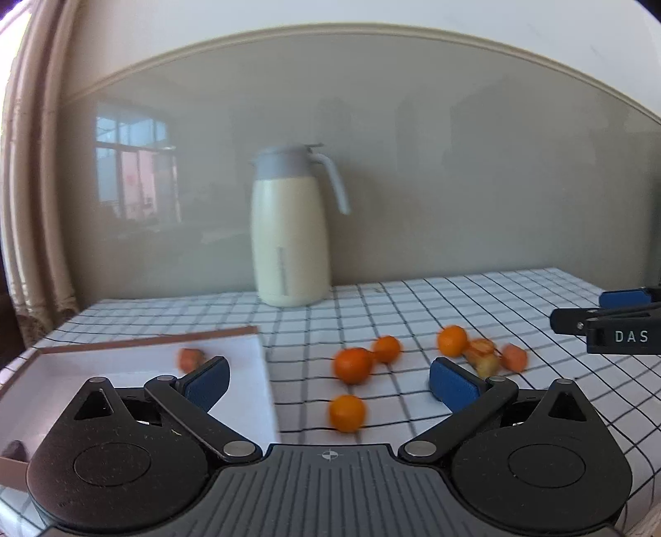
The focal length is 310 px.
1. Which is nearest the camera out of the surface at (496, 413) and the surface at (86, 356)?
the surface at (496, 413)
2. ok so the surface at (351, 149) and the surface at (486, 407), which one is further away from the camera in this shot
the surface at (351, 149)
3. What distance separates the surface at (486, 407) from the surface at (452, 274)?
0.623 meters
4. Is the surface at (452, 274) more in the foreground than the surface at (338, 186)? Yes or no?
no
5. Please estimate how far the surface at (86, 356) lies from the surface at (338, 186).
0.461 meters
